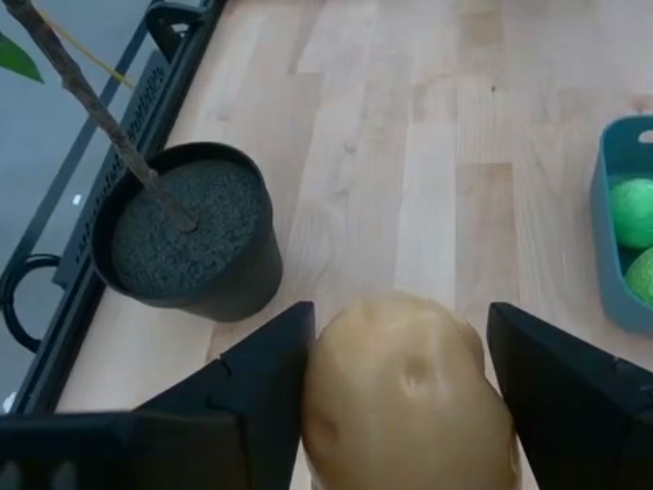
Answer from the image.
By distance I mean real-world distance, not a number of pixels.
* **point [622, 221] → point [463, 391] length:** 27.4 centimeters
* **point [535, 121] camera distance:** 38.1 centimeters
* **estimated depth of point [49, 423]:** 3.7 centimeters
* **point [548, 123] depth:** 37.7 centimeters
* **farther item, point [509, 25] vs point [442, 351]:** point [509, 25]
